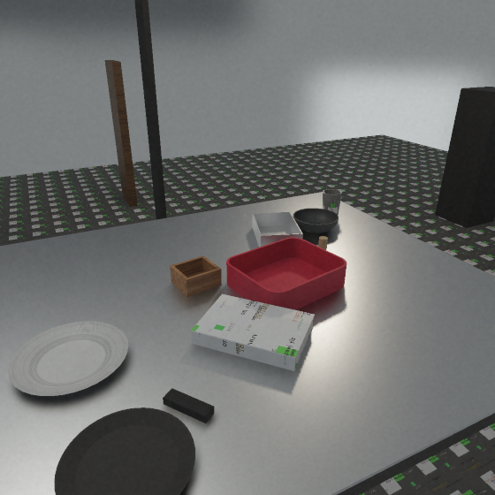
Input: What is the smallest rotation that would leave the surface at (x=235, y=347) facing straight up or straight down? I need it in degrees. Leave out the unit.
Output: 89
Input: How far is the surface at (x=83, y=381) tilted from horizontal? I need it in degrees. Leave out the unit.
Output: 18
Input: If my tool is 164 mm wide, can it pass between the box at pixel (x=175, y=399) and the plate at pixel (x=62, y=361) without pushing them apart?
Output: Nope
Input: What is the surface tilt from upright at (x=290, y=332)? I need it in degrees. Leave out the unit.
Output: 90
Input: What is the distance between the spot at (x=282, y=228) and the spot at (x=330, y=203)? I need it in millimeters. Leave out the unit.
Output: 173
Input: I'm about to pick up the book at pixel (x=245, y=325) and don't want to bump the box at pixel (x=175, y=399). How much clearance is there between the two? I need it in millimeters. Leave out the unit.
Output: 125
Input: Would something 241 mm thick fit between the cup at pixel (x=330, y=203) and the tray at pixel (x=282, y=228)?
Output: Nope
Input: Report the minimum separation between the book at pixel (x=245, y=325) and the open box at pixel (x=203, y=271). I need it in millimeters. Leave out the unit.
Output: 73
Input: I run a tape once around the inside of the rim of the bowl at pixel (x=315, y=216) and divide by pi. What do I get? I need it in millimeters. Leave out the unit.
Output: 127
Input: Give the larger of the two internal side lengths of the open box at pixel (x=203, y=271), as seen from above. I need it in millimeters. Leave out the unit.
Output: 75
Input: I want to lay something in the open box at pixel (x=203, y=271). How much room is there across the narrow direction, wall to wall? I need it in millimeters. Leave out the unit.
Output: 66
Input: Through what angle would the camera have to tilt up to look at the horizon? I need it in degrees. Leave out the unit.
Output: 26
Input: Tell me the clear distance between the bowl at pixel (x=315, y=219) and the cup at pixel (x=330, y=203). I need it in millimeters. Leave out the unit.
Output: 11
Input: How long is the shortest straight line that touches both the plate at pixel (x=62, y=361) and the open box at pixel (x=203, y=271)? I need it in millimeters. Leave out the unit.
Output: 178
